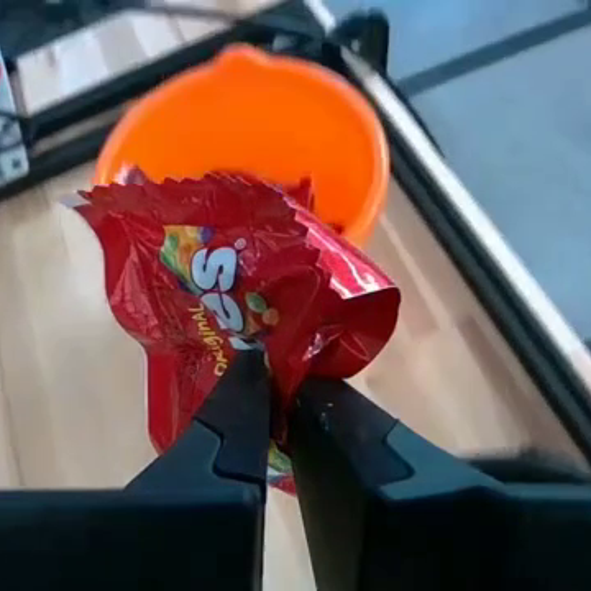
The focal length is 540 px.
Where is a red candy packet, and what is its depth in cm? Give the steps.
Pixel: (233, 278)
Opposite edges: (214, 174), (287, 406)
Size in pixels = √((287 - 214)² + (406 - 174)²) = 243 px
Actual size ≈ 4.8 cm
Depth = focal length · actual size / size in pixels = 540 · 4.8 / 243 = 10.7 cm
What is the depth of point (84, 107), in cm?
51.6
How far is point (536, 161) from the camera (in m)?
1.351
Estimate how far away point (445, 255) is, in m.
0.395
